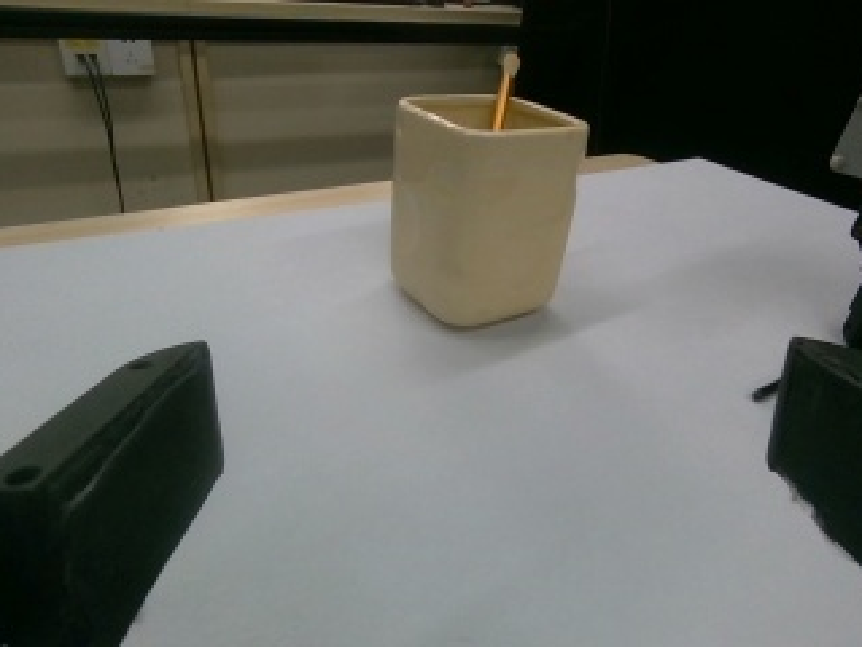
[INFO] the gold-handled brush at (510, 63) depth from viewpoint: 33.7 centimetres.
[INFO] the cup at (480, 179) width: 9.8 centimetres.
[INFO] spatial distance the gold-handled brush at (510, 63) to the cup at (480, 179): 10.7 centimetres.
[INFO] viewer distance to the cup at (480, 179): 27.3 centimetres.
